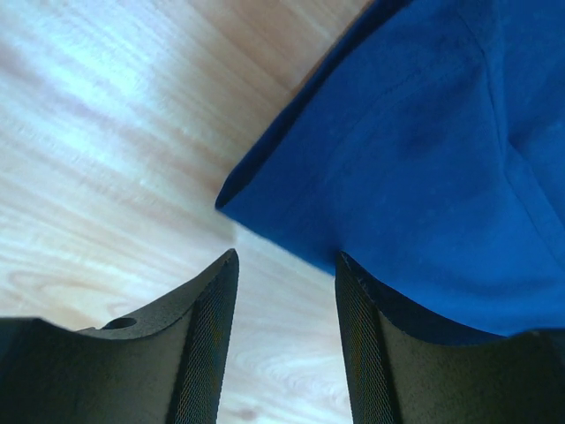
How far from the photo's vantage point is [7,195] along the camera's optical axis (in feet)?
0.416

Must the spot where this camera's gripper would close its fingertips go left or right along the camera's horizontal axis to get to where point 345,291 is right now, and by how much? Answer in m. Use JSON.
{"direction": "right", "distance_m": 0.022}

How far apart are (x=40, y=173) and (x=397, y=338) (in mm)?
132

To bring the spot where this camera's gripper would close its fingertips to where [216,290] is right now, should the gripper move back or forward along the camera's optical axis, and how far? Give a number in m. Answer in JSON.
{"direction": "back", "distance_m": 0.044}

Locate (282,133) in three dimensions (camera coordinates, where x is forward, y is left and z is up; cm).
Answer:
(13.3, 0.2, 3.1)

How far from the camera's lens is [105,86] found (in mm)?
113

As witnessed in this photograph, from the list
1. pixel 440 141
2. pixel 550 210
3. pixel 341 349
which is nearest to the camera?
pixel 440 141

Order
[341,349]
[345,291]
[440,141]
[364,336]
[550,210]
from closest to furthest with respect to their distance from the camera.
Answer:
[364,336]
[345,291]
[440,141]
[550,210]
[341,349]

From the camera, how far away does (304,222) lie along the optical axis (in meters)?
0.155

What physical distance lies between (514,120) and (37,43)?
17.9cm

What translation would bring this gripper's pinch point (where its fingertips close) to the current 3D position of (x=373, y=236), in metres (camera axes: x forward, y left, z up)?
(0.018, -0.042, 0.010)

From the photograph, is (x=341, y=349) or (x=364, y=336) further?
(x=341, y=349)

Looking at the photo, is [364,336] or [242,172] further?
[242,172]

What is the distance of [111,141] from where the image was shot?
12.3 centimetres

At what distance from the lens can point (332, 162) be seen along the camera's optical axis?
142 millimetres

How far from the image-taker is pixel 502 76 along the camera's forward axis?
13.4cm

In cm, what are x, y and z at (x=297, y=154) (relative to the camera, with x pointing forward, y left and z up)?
(13.8, -0.3, 2.4)

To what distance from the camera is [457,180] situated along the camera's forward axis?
15.6 cm

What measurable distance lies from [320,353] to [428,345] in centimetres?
17.7

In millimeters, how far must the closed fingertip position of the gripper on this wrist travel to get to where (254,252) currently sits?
20

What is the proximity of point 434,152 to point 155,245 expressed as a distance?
0.127 m

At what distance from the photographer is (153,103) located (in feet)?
0.390

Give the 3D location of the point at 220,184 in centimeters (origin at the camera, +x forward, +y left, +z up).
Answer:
(14.0, 2.8, 1.2)

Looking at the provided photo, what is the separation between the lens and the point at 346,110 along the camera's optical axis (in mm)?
131

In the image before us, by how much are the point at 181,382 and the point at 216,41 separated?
0.329 feet

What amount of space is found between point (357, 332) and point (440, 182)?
88 mm

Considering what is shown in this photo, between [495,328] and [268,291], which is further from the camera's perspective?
[495,328]
